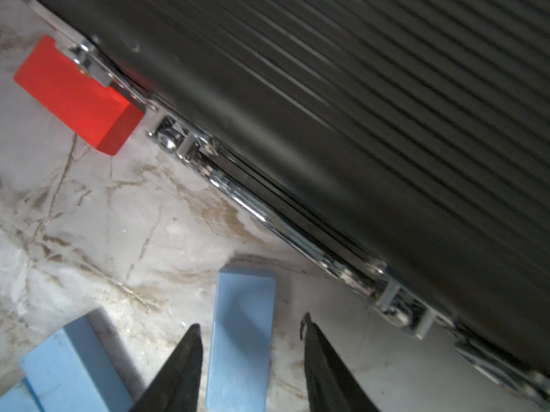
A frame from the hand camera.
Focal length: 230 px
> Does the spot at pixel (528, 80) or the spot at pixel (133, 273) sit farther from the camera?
spot at pixel (133, 273)
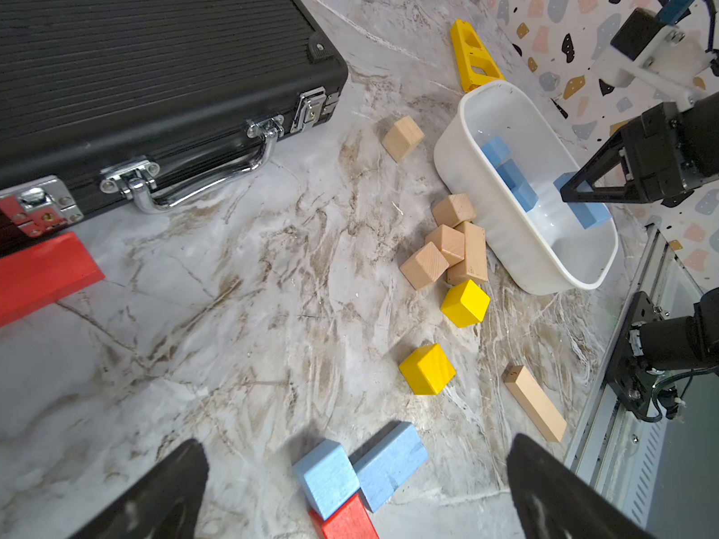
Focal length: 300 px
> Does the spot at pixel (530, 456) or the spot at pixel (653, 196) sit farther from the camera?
spot at pixel (653, 196)
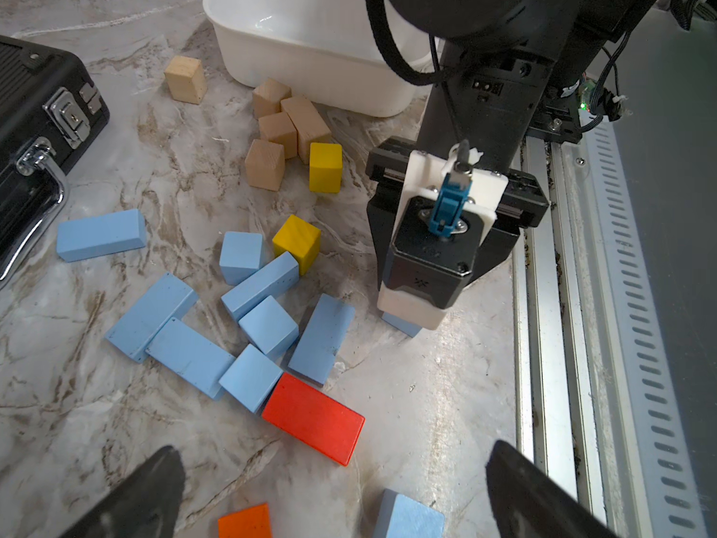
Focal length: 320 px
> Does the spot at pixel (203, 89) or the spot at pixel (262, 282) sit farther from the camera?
spot at pixel (203, 89)
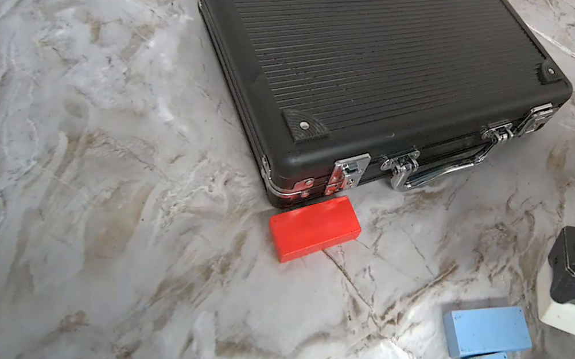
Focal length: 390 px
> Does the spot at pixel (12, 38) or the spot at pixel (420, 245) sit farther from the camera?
spot at pixel (12, 38)
